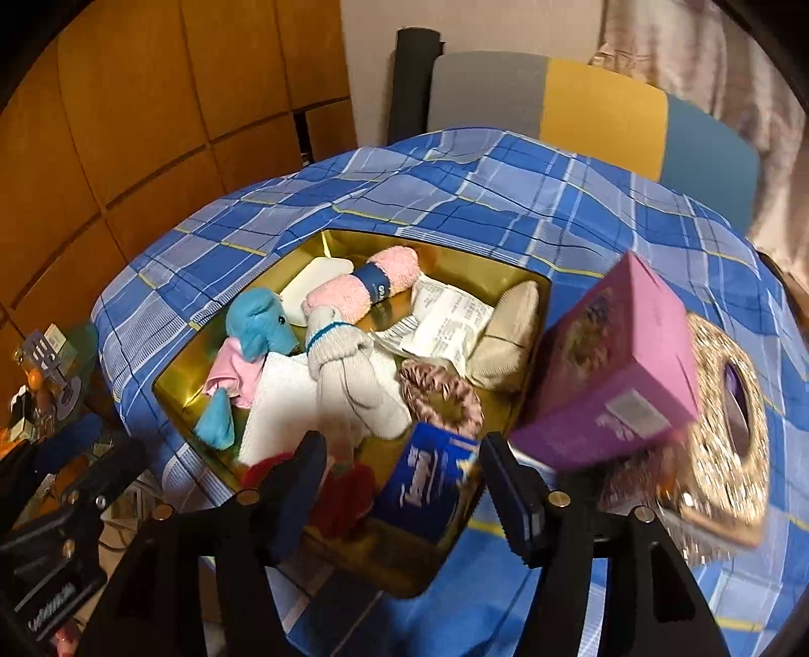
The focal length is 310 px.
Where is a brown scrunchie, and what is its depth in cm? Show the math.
Position in the image: (440, 396)
Edges: (399, 381), (483, 413)
Span in pixels = sqrt((483 - 399)^2 + (413 - 381)^2) = 90 px
True span ≈ 6.6 cm
Depth = focal length * true span / span in pixels = 310 * 6.6 / 90 = 22.7 cm
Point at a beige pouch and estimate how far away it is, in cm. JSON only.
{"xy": [505, 339], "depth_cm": 25.2}
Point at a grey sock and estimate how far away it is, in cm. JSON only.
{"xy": [353, 379], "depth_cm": 22.4}
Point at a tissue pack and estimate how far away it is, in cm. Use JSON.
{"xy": [424, 480], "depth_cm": 17.6}
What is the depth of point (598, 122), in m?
0.559
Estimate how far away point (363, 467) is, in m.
0.169
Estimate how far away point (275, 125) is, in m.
0.844
